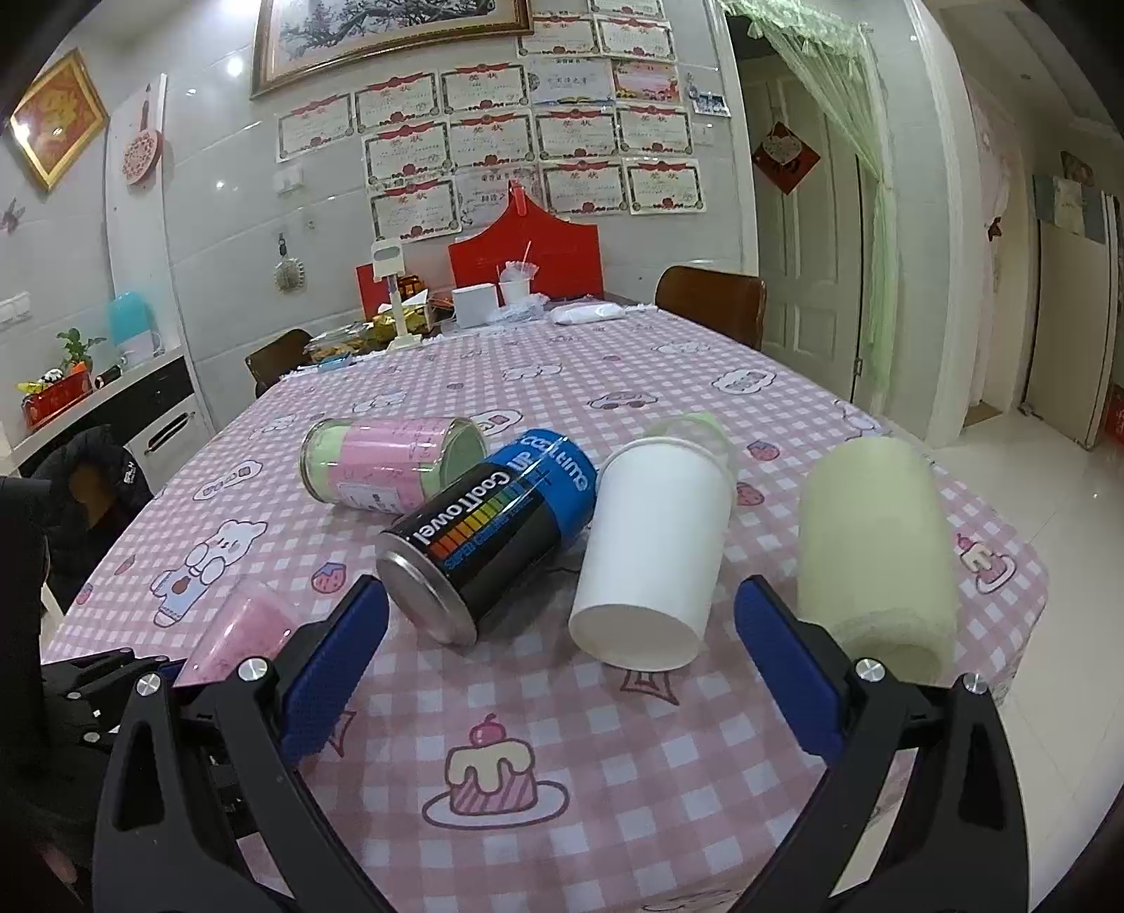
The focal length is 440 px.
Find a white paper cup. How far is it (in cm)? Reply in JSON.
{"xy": [654, 555], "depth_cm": 15.7}
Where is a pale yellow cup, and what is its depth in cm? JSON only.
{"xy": [879, 555], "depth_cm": 11.9}
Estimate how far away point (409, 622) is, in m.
0.208
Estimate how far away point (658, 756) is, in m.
0.133
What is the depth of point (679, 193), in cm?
123.0
